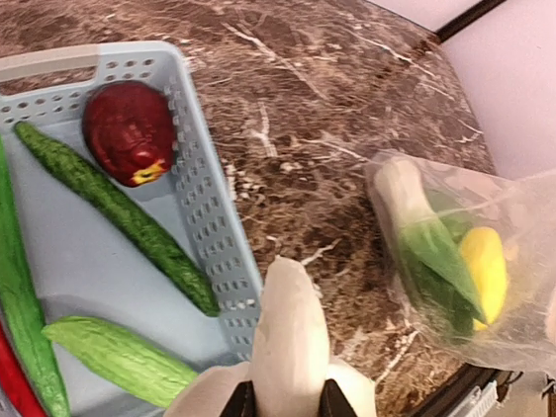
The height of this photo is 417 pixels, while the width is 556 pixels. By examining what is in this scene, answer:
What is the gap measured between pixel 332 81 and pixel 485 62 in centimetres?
58.7

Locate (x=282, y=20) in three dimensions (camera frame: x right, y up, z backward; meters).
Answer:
(0.006, 0.273, -0.441)

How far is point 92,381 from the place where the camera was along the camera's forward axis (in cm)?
20.8

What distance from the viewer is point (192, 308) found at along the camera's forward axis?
0.27m

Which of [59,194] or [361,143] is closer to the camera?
[59,194]

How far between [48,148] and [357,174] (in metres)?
0.34

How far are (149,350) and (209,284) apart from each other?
0.07m

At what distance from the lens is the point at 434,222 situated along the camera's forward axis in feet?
1.12

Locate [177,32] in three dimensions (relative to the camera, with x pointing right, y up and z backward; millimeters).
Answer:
(-115, 203, -343)

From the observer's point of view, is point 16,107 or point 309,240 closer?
point 16,107

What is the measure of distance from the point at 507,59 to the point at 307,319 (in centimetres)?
92.6

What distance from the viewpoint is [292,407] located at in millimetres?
74

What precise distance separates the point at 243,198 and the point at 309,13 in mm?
348

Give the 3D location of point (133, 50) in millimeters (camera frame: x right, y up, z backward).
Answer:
(-107, 117, -217)

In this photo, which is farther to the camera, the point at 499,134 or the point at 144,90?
the point at 499,134

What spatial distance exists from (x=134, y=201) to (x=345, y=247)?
0.765 feet

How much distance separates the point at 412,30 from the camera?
26.60 inches

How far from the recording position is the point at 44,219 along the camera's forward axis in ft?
0.73

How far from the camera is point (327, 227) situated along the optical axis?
0.37 m

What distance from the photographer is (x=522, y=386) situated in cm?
53.5

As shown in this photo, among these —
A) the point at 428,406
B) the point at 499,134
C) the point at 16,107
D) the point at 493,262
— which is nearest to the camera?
the point at 16,107

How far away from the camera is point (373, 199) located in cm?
42.0

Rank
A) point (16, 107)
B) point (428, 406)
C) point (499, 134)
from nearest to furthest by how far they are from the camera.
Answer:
point (16, 107) < point (428, 406) < point (499, 134)
